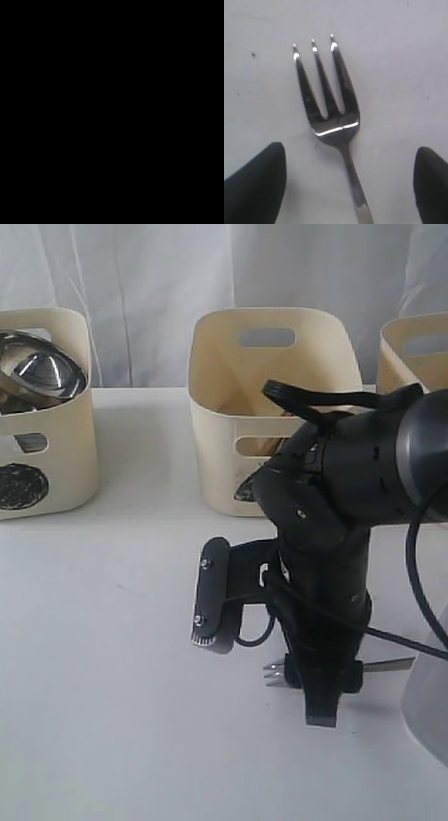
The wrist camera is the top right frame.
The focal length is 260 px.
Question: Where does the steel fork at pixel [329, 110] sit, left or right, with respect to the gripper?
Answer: Left

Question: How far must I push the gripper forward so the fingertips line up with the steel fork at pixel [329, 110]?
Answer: 2.2 centimetres

